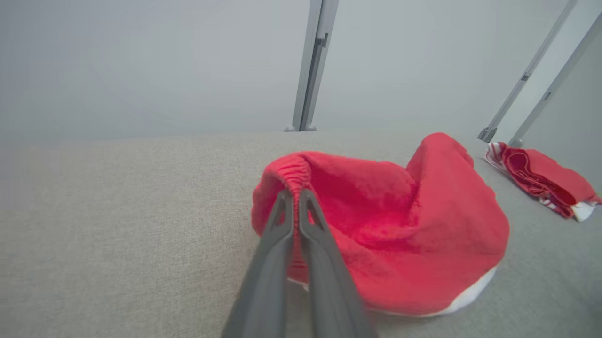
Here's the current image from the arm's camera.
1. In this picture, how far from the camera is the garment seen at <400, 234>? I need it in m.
0.179 meters
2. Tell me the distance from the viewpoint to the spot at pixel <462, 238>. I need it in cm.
19.7 centimeters
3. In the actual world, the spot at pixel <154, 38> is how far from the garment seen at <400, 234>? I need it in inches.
22.7 inches
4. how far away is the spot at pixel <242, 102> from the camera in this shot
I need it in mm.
611 millimeters
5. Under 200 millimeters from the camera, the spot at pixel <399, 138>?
Nope
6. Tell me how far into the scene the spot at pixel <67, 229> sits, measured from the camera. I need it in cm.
18.5 centimeters
